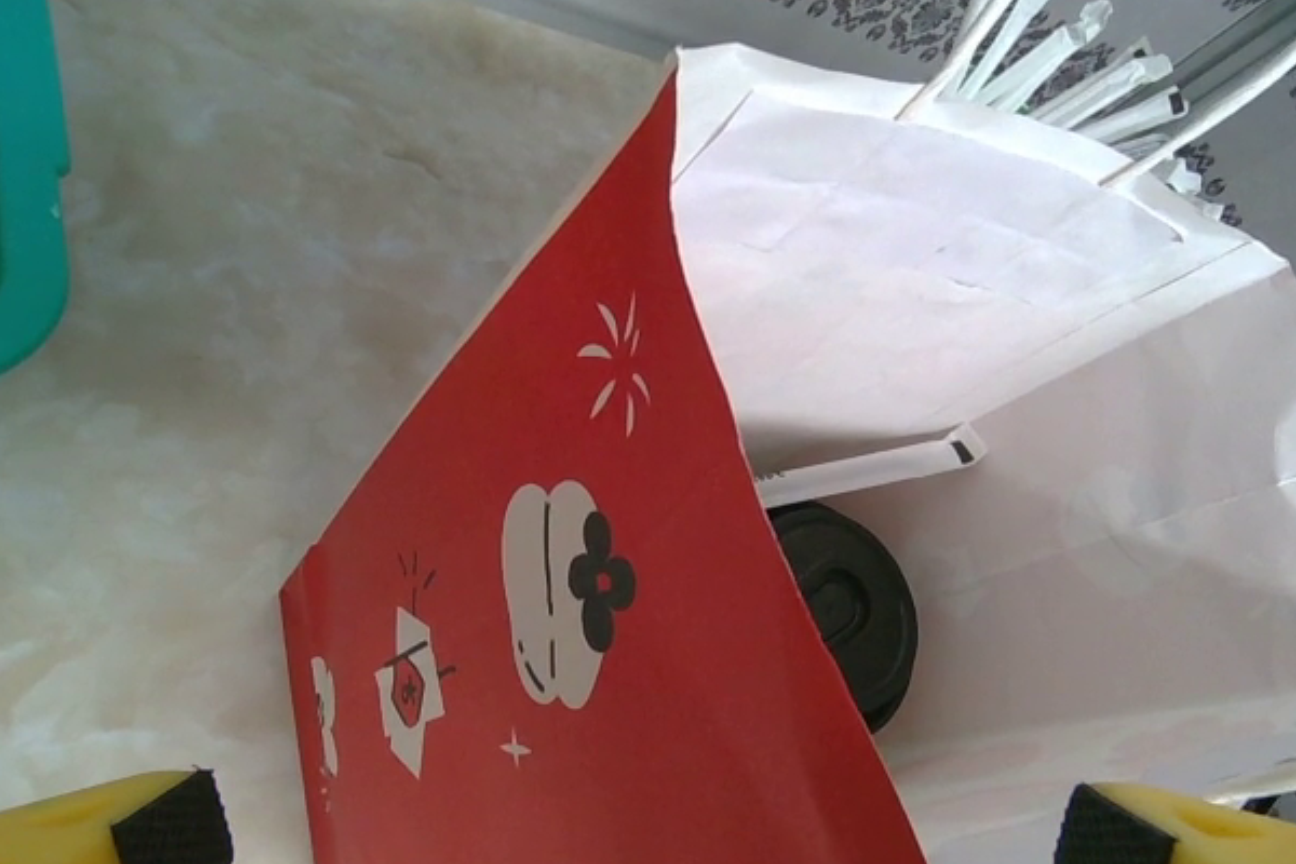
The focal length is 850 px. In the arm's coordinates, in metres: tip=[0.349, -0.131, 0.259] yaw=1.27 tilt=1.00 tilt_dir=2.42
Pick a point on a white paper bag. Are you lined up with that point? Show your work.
White paper bag: pixel (1040, 309)
Where the gripper would land if it went straight down: (247, 862)
Gap right in the picture: about 0.147 m
Gap up in the picture: about 0.143 m
Picture right, in the arm's axes = (cos(yaw), sin(yaw)) = (cos(1.27), sin(1.27)) = (0.296, 0.955)
Picture up, in the arm's axes = (-sin(yaw), cos(yaw)) = (-0.955, 0.296)
Move = gap right * picture right + gap up * picture up = 0.147 * (0.296, 0.955) + 0.143 * (-0.955, 0.296) = (-0.093, 0.183) m
Target = tip + move = (0.349, -0.131) + (-0.093, 0.183) = (0.256, 0.052) m
Length of the move = sqrt((-0.093)^2 + 0.183^2) = 0.205 m
Lined up (within 0.02 m)? 0.205 >= 0.02, so no
